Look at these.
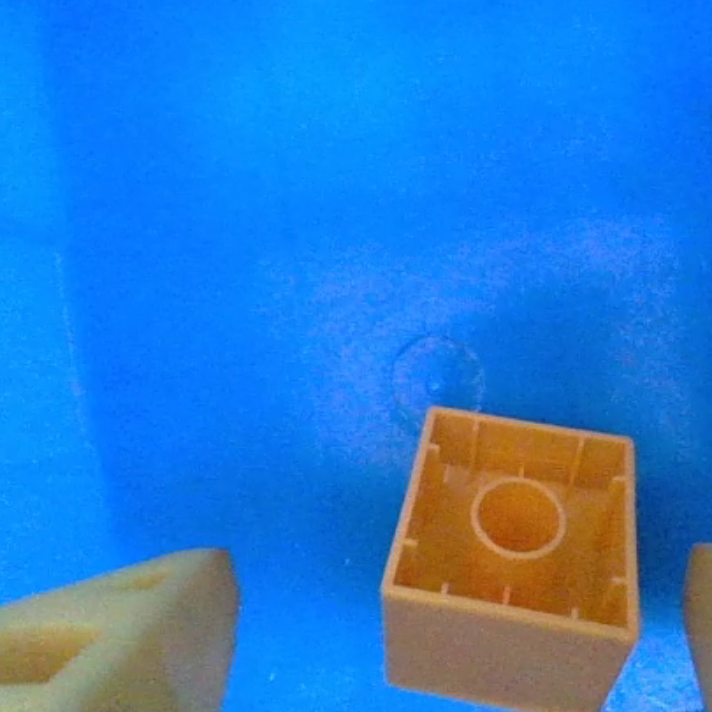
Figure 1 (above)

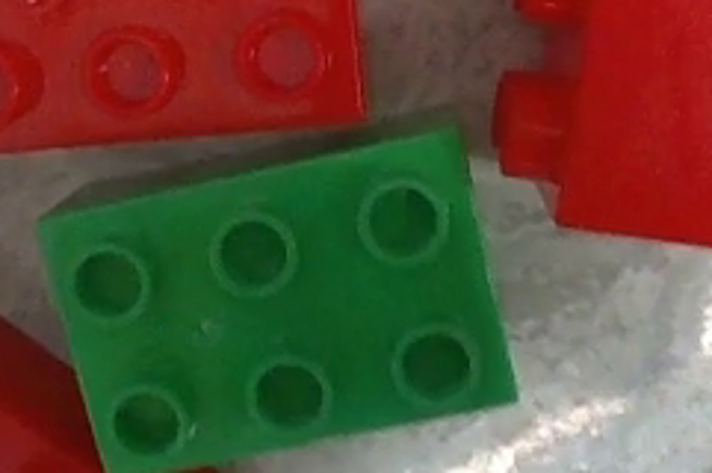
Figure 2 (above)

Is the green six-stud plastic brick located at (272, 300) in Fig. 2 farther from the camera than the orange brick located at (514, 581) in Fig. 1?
Yes
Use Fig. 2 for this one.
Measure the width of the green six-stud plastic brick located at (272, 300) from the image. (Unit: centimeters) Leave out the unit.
3.0
